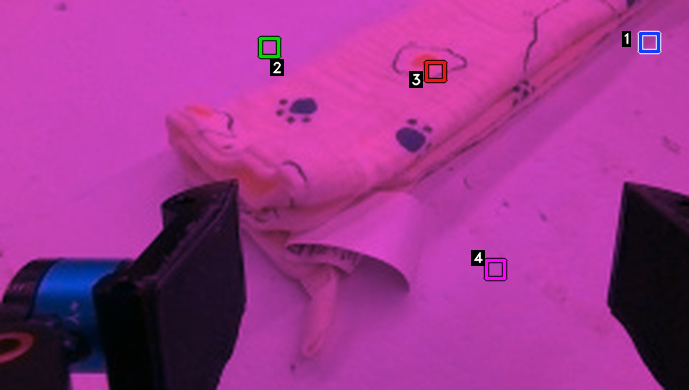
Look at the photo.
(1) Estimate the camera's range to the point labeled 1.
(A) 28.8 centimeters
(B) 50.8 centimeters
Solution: A
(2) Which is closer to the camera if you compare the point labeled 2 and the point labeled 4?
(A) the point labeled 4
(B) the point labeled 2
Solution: A
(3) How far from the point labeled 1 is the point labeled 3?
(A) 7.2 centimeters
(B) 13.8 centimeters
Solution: B
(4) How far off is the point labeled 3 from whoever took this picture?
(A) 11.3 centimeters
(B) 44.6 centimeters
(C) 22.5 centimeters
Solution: C
